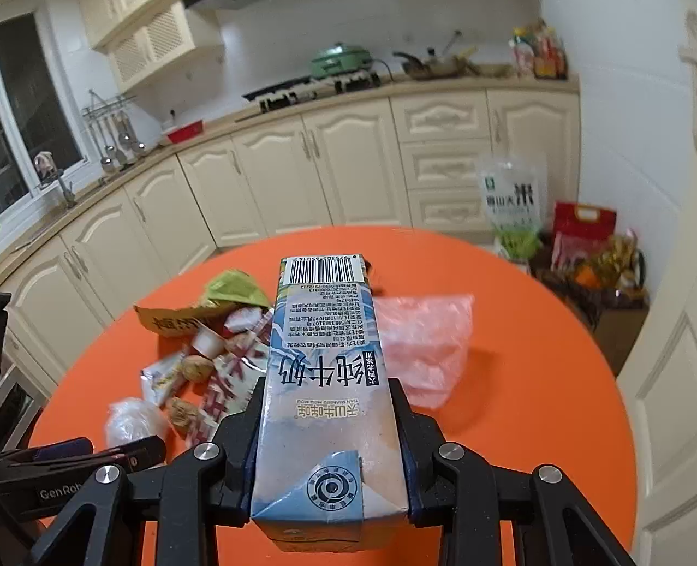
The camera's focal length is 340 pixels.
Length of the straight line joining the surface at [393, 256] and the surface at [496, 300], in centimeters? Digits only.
12.3
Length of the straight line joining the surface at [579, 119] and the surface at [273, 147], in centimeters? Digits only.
140.2
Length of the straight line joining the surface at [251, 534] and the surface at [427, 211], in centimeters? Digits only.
152.9
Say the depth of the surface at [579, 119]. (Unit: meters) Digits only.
1.036
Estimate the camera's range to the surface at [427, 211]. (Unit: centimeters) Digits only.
153.6
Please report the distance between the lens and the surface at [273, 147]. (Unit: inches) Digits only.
59.3
